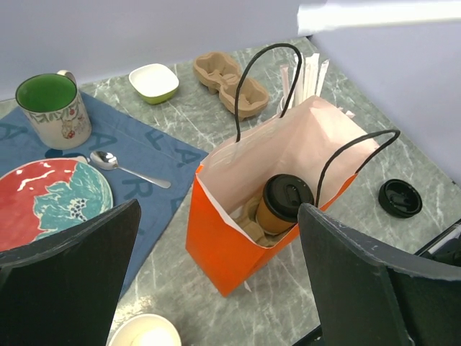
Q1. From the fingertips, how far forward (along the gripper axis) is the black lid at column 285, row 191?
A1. approx. 19.1 centimeters

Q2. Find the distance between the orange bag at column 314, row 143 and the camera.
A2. approx. 42.8 centimeters

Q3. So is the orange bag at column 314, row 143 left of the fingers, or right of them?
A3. right

